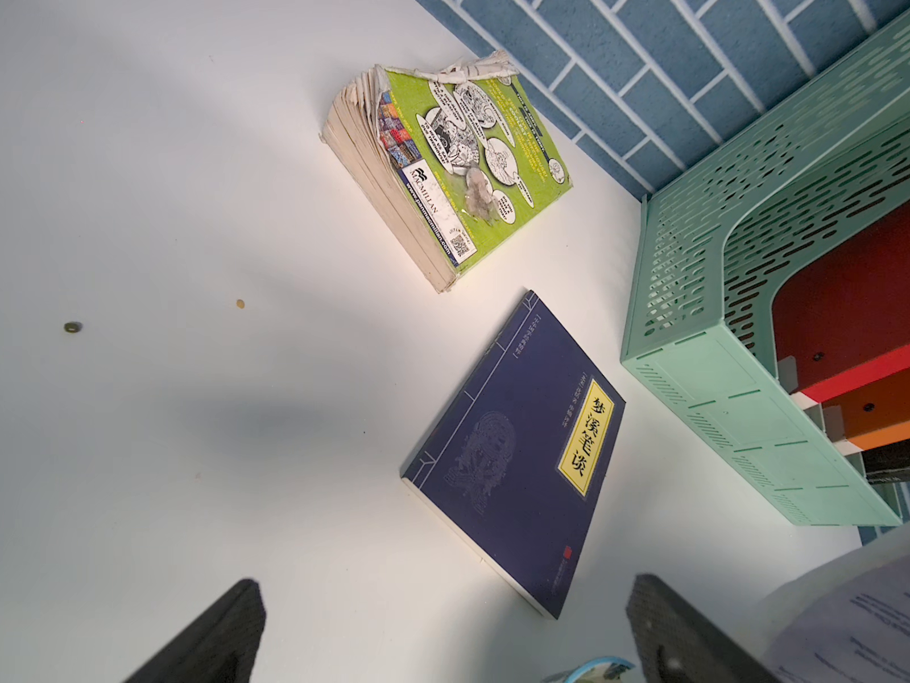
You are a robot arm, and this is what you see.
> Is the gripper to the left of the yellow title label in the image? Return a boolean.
true
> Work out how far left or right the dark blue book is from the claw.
right by 5 cm
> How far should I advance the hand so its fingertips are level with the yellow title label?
20 cm
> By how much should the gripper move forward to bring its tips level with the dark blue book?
14 cm
